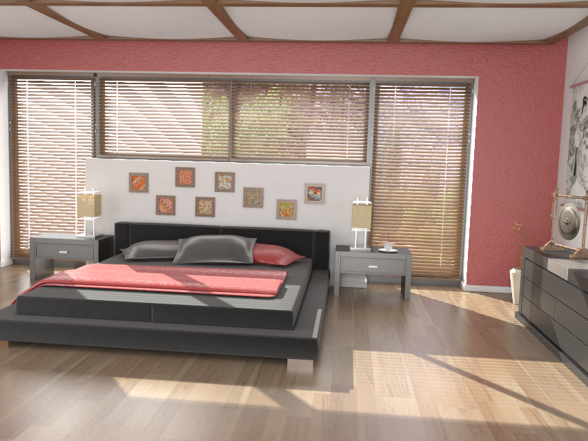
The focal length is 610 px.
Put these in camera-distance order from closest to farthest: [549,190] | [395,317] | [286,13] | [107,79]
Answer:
[286,13]
[395,317]
[549,190]
[107,79]

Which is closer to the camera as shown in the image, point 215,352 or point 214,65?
point 215,352

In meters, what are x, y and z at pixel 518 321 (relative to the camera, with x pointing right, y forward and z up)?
(1.83, 5.02, -0.82)

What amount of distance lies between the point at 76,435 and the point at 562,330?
308cm

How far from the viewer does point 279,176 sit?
6091 mm

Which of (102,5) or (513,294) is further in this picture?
(513,294)

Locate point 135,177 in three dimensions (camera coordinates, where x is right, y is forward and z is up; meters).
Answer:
(-1.62, 6.22, 0.44)

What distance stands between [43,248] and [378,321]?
11.0ft

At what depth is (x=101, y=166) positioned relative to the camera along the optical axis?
6239 mm

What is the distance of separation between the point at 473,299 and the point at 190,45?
371cm

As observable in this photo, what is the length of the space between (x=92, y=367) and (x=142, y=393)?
1.74 feet

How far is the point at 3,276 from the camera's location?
6.09 m

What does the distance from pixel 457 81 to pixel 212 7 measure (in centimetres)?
272

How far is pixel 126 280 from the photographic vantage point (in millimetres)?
4372

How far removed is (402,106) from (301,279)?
7.64 feet

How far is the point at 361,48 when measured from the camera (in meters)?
5.99

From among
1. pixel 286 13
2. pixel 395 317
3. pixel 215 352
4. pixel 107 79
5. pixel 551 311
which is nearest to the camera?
pixel 215 352

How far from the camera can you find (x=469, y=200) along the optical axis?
6.12 metres

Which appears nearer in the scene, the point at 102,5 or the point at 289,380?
the point at 289,380

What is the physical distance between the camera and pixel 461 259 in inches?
249

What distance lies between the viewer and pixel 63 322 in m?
3.87

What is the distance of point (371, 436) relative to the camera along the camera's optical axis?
2.84 metres

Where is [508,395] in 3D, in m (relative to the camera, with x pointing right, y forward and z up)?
(1.18, 3.40, -0.97)
